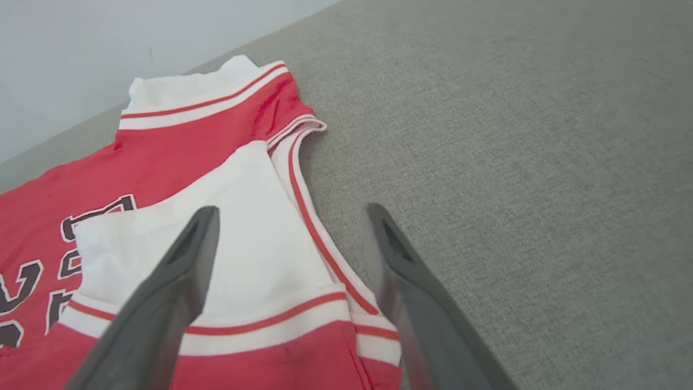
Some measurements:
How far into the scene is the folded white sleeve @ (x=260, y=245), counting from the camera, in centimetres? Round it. The depth is 18 cm.
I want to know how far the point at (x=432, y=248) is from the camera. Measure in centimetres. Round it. It's 17 cm away.
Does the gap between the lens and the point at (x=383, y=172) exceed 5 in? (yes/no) yes
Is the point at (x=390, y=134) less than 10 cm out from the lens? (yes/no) no
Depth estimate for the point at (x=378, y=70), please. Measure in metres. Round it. 0.27 m.
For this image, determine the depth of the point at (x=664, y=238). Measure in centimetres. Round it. Approximately 15 cm.
